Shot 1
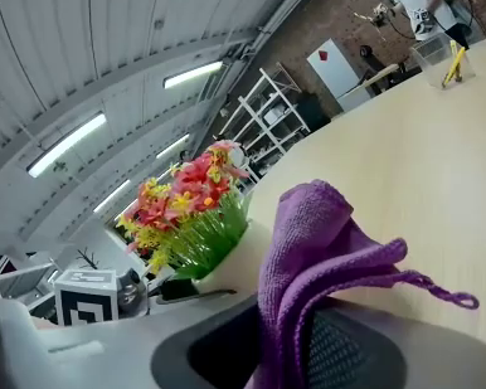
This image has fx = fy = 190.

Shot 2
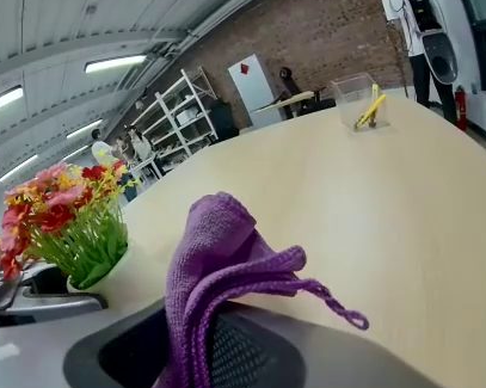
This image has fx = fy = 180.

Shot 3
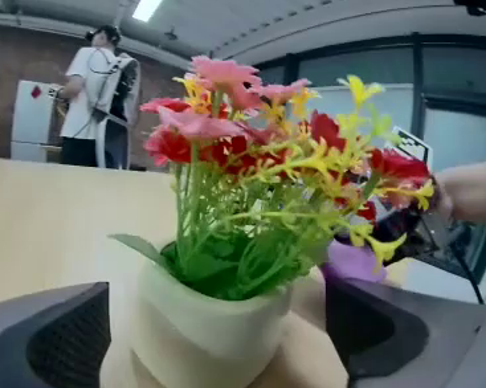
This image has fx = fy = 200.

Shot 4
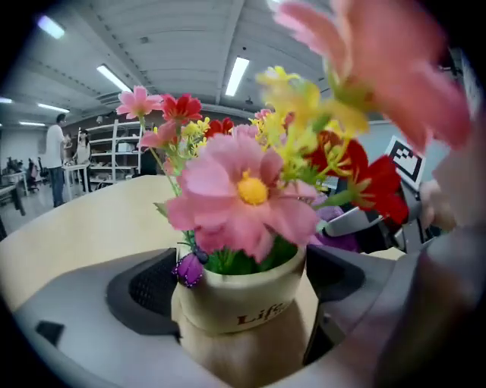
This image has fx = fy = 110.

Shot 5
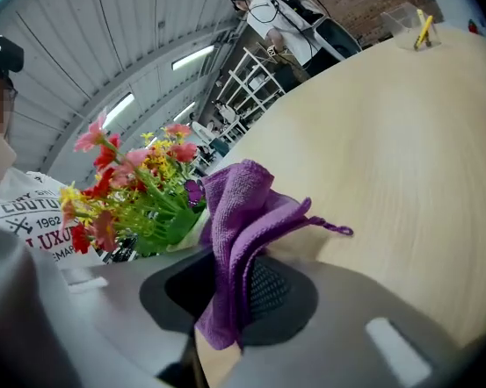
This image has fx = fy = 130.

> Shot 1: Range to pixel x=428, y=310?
Approx. 8cm
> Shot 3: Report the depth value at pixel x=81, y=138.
Approx. 99cm
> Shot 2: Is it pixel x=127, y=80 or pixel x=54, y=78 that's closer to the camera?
Pixel x=54, y=78
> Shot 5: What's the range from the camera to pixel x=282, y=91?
Approx. 287cm
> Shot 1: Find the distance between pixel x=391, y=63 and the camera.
Approx. 228cm
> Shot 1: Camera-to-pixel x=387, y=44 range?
Approx. 214cm
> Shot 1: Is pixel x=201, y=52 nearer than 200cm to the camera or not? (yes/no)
No
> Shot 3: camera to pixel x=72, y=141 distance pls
Approx. 97cm
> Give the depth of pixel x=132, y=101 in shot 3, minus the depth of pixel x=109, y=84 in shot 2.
-234cm
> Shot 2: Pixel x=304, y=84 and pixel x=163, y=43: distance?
Approx. 318cm
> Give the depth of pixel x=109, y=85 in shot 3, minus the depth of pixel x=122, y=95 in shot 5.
-64cm
